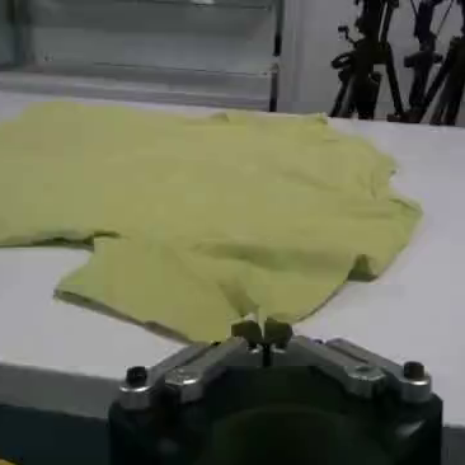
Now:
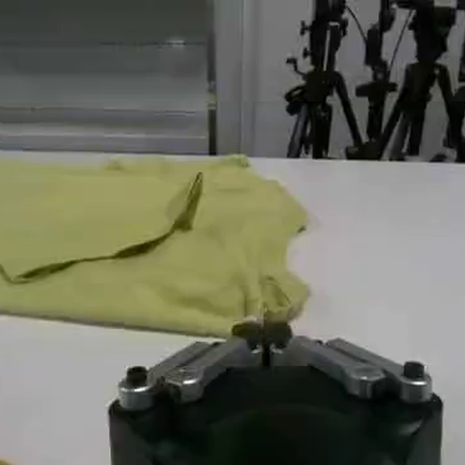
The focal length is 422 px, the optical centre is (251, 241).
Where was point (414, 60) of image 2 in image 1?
[460, 33]
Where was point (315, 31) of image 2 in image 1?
[369, 2]
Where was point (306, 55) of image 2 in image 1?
[358, 24]
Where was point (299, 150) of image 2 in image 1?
[347, 114]
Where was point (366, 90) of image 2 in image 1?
[413, 61]
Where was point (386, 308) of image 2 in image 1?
[462, 222]
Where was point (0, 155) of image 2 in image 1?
[109, 104]
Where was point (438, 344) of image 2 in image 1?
out of view
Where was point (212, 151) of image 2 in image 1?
[272, 111]
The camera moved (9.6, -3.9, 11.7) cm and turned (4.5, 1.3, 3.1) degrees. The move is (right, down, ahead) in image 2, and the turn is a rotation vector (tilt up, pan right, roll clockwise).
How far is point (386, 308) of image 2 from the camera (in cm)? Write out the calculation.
Same point in image 1: (462, 222)
Lens distortion: small
Corrected for the turn = (462, 222) rotated by (-4.5, -1.3, -3.1) degrees = (449, 244)
Disparity in y = 244 - 308 = -64 px
Pixels from centre = 244 - 241 = 3 px
Depth = (focal length * move down - pixels from centre * move ahead) / disparity = (422 * (-3.9) - 3 * 11.7) / (-64) = (-1645.8 - 35.1) / (-64) = -1680.9 / (-64) = 26.3 cm
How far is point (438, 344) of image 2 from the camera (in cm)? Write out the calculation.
Same point in image 1: out of view, so can't triangulate
Depth: about 23.0 cm
